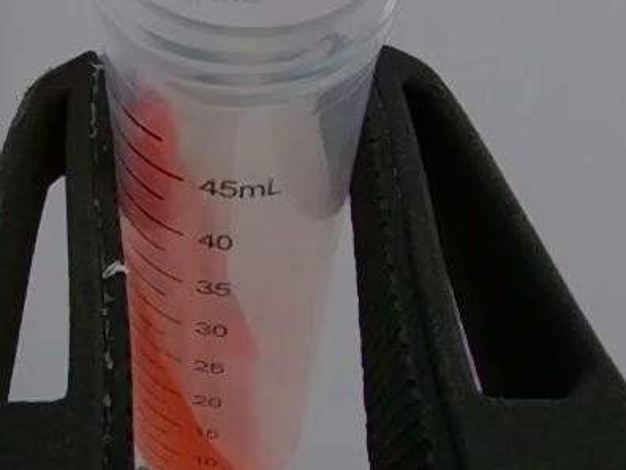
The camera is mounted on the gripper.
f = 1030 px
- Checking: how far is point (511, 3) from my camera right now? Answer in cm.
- It's 37.2 cm away.
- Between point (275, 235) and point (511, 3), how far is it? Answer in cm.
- roughly 27.6 cm
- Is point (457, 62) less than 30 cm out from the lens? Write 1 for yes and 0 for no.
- 0
